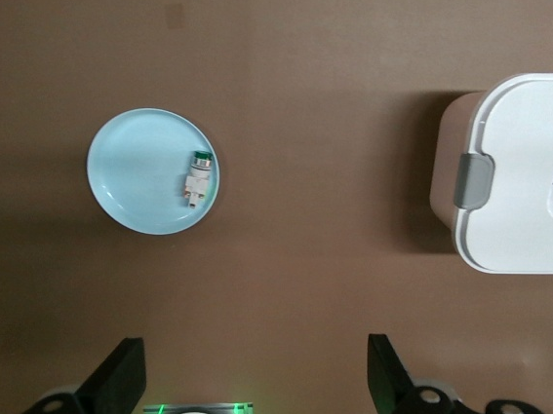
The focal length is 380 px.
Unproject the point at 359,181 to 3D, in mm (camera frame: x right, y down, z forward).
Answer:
(127, -39, 576)

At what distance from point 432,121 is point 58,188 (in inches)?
22.11

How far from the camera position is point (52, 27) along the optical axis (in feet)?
1.614

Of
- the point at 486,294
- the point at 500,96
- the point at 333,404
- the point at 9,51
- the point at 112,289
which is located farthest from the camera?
the point at 333,404

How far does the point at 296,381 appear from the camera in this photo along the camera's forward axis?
2.239 feet

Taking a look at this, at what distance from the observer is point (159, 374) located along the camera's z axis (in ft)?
2.174

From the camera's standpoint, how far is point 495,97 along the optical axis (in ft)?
1.320

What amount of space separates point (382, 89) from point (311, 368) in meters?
0.487

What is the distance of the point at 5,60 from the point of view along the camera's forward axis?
1.644 ft

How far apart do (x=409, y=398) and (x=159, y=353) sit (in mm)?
625

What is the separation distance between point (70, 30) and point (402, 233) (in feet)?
1.832

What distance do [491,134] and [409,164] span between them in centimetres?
16.7

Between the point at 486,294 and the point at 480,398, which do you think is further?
the point at 480,398

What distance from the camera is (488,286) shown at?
2.112 ft

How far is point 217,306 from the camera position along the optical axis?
62.8cm

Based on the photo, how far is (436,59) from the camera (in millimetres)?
528

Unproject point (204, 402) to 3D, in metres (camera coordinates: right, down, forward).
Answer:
(-0.130, 0.355, 0.686)

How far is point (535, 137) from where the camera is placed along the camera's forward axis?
41.2 centimetres

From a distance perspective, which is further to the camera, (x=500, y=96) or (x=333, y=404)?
(x=333, y=404)

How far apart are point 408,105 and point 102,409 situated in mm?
537

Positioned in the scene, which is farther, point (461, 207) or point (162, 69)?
point (162, 69)

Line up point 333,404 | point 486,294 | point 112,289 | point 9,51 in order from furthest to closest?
point 333,404
point 486,294
point 112,289
point 9,51

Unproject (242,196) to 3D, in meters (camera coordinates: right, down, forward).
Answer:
(-0.051, -0.016, 0.574)
